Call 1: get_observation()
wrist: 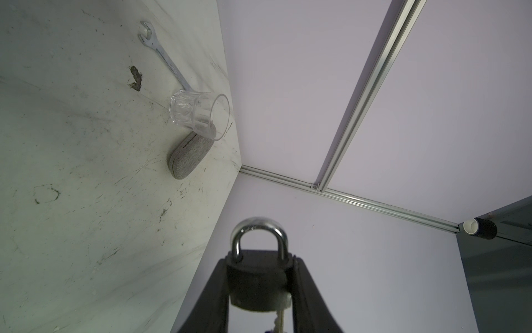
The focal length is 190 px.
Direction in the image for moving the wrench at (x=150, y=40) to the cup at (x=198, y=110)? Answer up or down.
down
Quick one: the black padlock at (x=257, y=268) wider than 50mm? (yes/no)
No.
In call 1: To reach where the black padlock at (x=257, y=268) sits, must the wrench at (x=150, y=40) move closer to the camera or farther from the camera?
closer
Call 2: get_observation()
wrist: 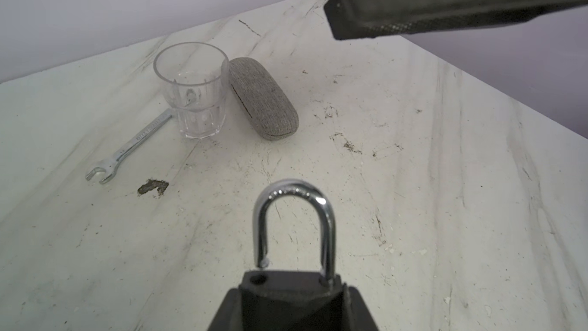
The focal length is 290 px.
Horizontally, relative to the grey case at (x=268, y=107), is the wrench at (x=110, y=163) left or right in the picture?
left
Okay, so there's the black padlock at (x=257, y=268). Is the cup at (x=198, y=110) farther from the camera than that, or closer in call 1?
farther
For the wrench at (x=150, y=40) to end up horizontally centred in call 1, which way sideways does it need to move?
right
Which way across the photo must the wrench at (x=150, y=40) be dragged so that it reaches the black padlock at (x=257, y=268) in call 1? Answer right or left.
right
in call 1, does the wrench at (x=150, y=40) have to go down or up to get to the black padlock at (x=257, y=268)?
down
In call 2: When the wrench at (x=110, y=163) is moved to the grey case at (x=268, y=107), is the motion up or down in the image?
up
